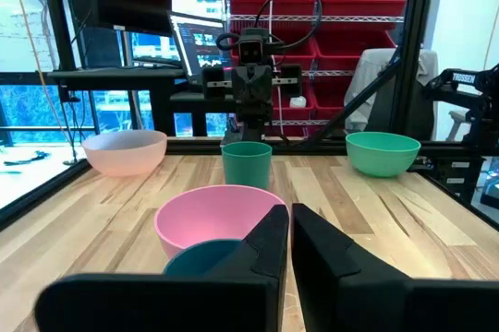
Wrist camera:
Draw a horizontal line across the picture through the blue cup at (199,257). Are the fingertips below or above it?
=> Above.
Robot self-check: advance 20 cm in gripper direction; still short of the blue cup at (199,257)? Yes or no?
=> No.
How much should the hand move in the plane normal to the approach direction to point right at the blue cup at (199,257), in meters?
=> Left 0.056 m, down 0.086 m.
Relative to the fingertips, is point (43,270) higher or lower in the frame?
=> Lower.
